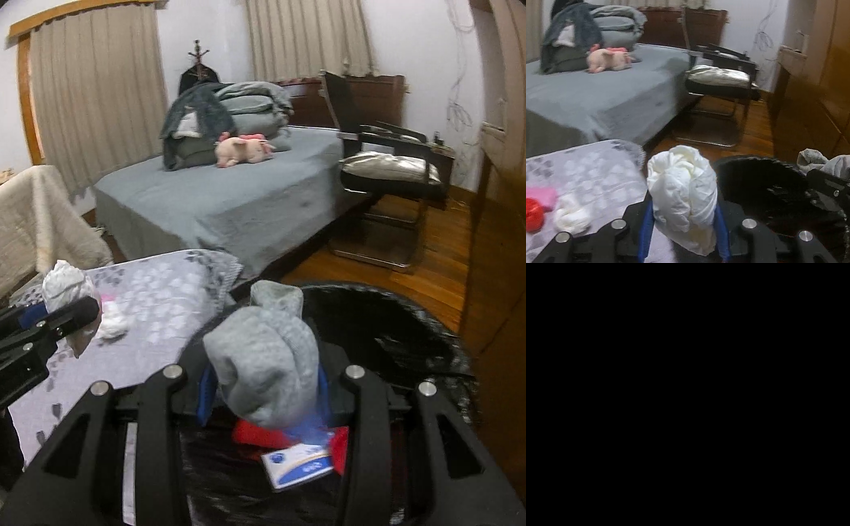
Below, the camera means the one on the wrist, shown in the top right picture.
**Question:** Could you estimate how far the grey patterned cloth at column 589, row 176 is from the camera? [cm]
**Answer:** Around 31.8 centimeters

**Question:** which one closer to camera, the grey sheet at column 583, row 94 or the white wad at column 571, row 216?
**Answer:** The white wad

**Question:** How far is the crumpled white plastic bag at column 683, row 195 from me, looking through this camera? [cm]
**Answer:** Around 9.4 centimeters

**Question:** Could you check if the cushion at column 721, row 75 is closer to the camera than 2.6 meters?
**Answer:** Yes

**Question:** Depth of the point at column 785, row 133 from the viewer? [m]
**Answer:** Around 1.218 meters

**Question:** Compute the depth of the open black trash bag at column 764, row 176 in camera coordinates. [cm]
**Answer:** Around 40.5 centimeters

